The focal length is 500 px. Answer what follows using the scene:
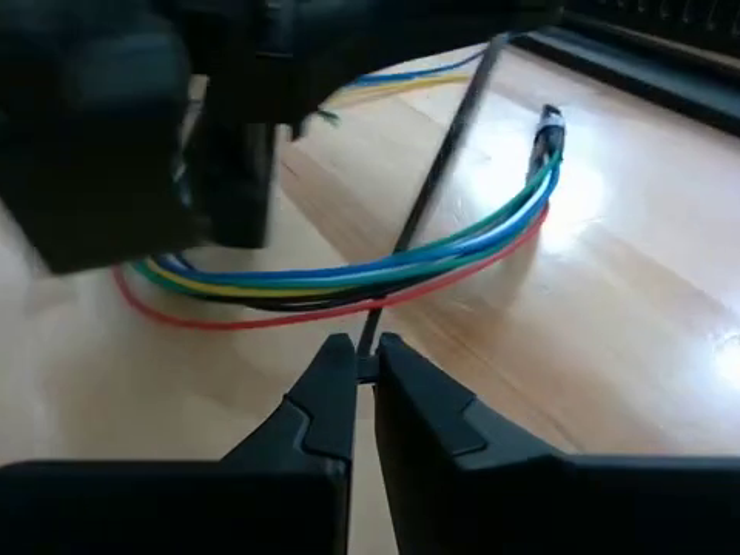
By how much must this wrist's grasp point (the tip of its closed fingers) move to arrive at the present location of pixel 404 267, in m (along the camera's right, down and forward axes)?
(0.009, -0.021, 0.053)

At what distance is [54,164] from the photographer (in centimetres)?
6.7

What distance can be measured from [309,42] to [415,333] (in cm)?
9.1

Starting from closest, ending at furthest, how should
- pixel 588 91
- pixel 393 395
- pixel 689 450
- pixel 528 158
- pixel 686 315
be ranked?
pixel 393 395
pixel 689 450
pixel 686 315
pixel 528 158
pixel 588 91

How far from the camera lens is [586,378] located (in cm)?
15.1

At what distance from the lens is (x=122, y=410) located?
5.57 inches

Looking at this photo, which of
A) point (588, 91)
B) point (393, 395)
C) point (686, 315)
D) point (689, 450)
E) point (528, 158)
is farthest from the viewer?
point (588, 91)

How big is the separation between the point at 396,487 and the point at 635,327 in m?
0.116

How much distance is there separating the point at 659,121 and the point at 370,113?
0.140 metres

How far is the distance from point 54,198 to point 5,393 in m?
0.110

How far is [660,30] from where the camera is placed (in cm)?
31.4

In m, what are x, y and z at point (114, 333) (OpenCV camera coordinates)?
(-0.086, 0.019, 0.161)

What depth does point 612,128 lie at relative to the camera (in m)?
0.248

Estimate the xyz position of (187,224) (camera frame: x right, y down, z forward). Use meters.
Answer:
(-0.032, -0.009, 0.086)

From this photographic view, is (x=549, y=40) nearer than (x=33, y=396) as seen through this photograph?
No

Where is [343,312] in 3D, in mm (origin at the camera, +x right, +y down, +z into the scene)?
(-9, 11, 166)

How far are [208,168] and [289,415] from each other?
0.353 feet

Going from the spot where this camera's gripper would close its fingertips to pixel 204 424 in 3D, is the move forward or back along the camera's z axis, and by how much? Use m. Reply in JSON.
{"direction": "forward", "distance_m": 0.029}

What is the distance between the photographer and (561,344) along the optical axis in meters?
0.160

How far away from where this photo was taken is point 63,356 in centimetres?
15.4

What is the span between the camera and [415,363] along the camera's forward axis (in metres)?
0.090

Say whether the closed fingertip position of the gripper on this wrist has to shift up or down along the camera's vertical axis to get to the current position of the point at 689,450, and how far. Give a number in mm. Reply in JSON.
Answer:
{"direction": "down", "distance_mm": 27}

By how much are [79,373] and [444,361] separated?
0.114m

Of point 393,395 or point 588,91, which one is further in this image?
point 588,91

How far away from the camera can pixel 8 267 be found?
0.183 m

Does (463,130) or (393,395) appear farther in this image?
(463,130)

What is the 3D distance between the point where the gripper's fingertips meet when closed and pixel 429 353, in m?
0.050
